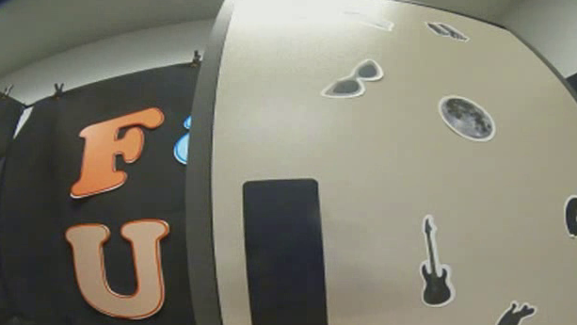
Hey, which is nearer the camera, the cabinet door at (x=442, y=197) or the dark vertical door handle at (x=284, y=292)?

The dark vertical door handle.

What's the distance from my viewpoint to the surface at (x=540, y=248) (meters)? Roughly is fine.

Estimated at 0.16 m.

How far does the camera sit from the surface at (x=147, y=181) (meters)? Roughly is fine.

Somewhere near 0.74 m.

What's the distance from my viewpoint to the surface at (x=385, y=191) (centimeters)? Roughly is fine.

Its depth is about 17 cm.

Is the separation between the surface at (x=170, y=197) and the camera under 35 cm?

no

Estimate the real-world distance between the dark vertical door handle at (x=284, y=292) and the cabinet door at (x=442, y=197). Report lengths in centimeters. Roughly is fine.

Straight line: 12 cm.

